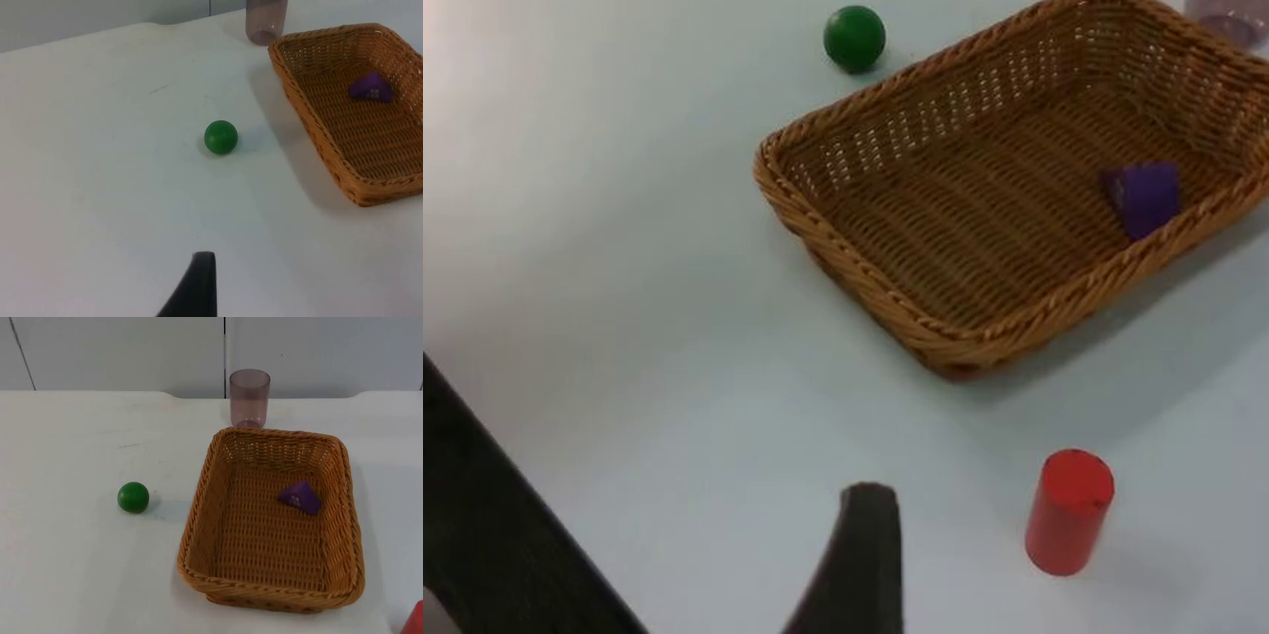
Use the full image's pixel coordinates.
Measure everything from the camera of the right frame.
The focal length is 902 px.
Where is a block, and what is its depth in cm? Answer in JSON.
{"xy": [1144, 194], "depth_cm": 50.8}
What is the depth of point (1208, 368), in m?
0.47
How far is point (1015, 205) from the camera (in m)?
0.54
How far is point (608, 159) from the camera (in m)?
0.61
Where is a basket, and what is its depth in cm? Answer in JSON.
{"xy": [852, 257], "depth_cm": 44.9}
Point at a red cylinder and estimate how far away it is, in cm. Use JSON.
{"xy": [1069, 513], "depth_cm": 36.3}
